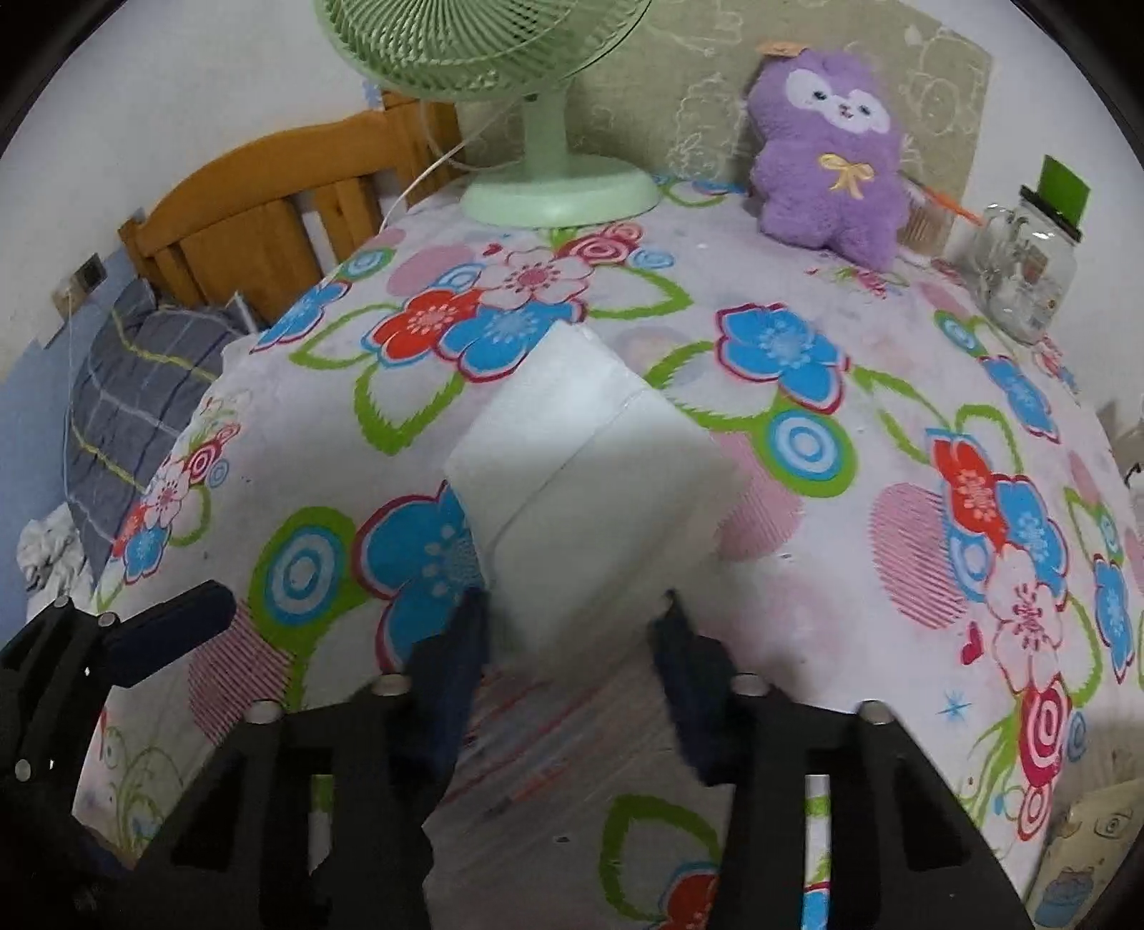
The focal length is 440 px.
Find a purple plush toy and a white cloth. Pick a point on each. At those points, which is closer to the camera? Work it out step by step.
Purple plush toy: pixel (828, 162), depth ≈ 21.0 cm
White cloth: pixel (609, 498), depth ≈ 10.8 cm
Comparison: 10.8 < 21.0
Closer to the camera: white cloth
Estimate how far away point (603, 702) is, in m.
0.115
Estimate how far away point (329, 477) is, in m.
0.163
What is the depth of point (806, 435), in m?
0.164
